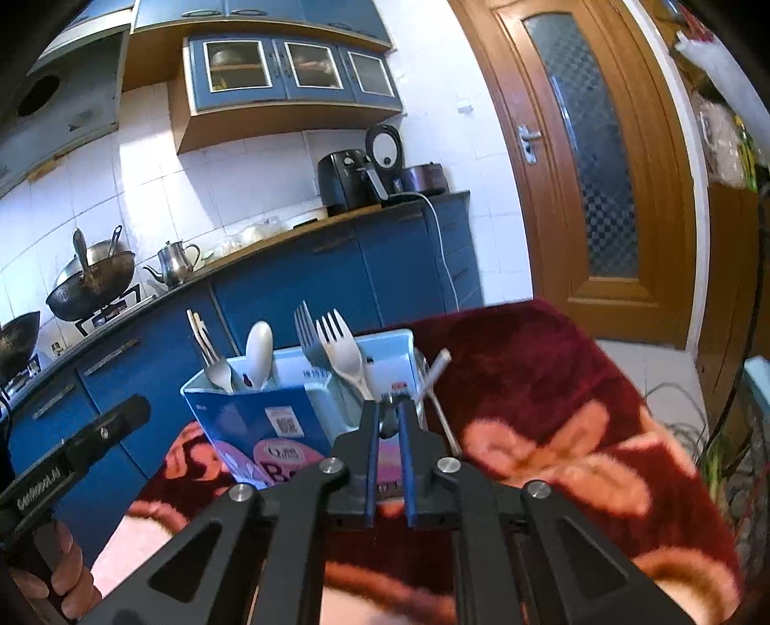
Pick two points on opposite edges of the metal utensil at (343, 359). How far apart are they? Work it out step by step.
Actual size ≈ 2.4 cm
Endpoints: (331, 365), (360, 351)
Apparent size = √((360 − 331)² + (365 − 351)²) = 32 px
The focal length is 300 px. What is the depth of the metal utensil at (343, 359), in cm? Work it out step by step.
Depth = focal length × actual size ÷ apparent size = 300 × 2.4 ÷ 32 = 22.5 cm
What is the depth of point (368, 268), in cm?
91.9
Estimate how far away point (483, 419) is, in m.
0.25
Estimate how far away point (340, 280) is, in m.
0.84
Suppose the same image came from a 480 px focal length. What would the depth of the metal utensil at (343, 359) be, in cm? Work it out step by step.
Depth = focal length × actual size ÷ apparent size = 480 × 2.4 ÷ 32 = 36.0 cm
